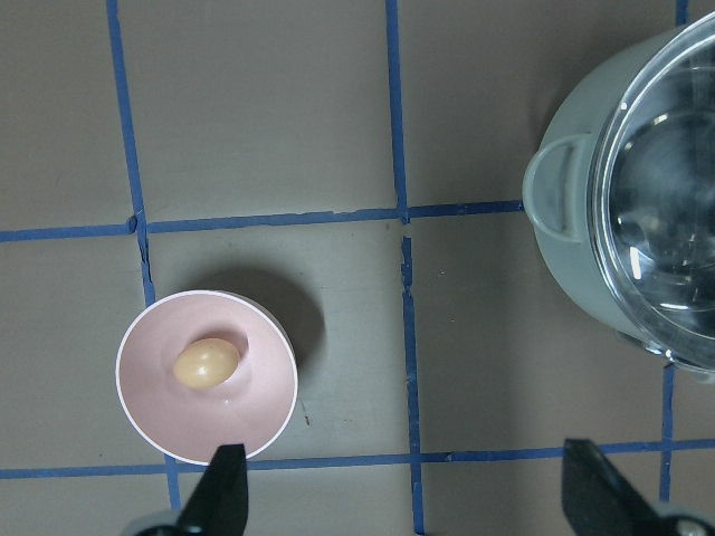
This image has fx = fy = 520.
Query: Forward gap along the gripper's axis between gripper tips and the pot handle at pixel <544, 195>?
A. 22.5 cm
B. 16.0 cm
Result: A
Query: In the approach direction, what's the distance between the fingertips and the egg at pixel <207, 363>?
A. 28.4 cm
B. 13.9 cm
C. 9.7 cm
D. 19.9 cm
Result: A
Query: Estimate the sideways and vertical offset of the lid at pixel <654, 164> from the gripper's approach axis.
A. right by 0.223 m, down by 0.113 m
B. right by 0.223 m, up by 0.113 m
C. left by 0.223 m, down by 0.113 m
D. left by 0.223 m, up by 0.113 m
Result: B
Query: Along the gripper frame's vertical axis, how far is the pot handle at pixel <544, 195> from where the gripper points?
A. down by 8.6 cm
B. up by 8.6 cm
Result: B
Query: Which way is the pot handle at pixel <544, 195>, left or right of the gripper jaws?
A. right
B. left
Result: A
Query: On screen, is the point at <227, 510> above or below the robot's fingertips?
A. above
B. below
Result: B
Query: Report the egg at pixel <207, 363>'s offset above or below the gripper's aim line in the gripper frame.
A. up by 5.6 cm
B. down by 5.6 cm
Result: B
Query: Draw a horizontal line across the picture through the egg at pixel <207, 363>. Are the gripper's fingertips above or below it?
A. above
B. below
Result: B
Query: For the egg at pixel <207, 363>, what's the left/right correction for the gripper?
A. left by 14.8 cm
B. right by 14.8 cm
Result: A
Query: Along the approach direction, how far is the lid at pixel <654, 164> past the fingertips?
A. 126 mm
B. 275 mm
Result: B
